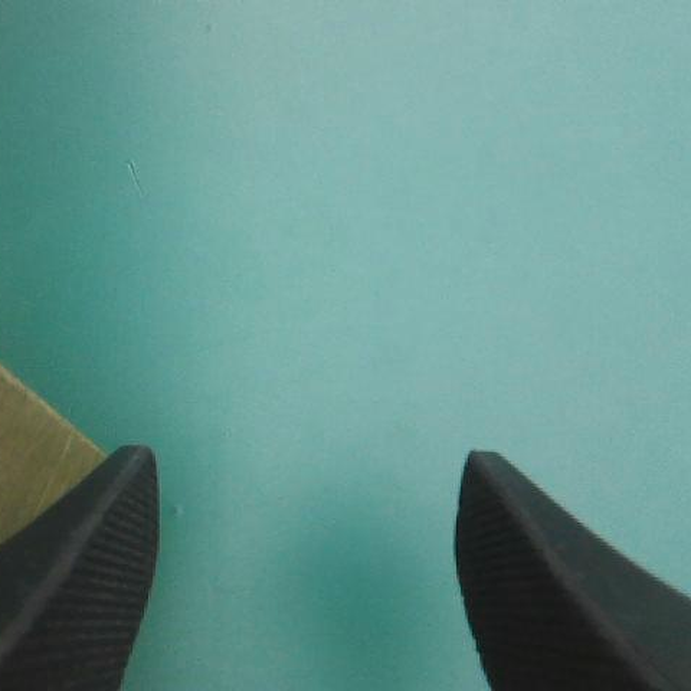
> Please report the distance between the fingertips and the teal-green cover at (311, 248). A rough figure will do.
9 in in a straight line.
